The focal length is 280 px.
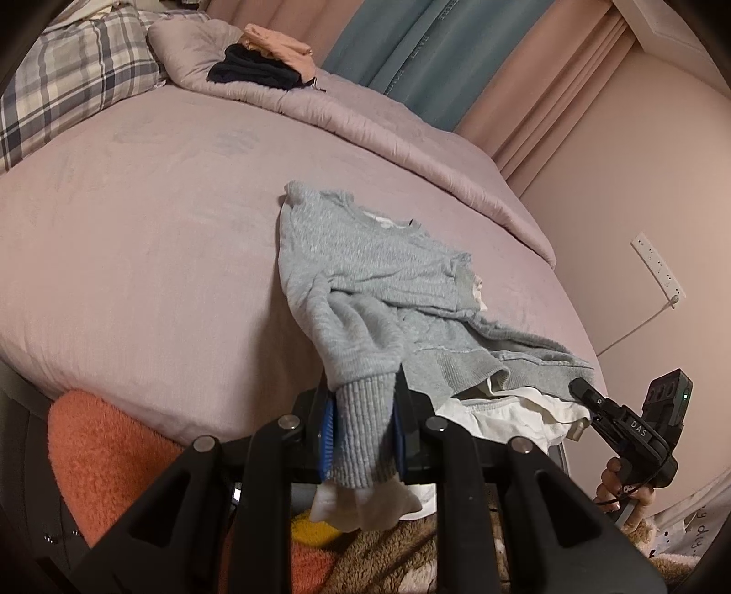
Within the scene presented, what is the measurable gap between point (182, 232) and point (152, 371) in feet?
0.526

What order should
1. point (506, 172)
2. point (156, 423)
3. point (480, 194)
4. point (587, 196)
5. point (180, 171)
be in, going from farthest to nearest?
point (506, 172), point (587, 196), point (480, 194), point (180, 171), point (156, 423)

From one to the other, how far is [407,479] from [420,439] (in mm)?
13

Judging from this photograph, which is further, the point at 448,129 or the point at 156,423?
the point at 448,129

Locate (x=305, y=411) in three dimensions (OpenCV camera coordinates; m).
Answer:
(-0.020, 0.036, 0.085)

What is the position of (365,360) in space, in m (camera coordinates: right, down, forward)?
(0.000, 0.021, 0.100)

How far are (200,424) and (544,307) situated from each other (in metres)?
0.750

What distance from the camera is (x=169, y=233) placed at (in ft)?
0.800

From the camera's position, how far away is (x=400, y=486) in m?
0.088

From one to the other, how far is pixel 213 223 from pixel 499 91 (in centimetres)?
150.4

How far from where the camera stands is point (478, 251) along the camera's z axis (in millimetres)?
602

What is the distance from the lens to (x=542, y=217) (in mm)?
1301

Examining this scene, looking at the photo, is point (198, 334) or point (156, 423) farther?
point (198, 334)

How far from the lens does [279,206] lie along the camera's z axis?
359 millimetres

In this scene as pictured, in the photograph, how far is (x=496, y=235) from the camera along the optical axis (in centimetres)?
75.4

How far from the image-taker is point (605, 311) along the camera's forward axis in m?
0.920

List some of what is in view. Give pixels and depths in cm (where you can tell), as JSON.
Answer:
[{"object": "pink bed", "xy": [137, 238], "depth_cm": 22.0}, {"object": "grey sweatshirt", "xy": [366, 261]}, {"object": "plaid pillow", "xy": [69, 78]}, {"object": "orange fluffy throw", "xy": [105, 457]}]

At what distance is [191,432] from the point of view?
0.164 m
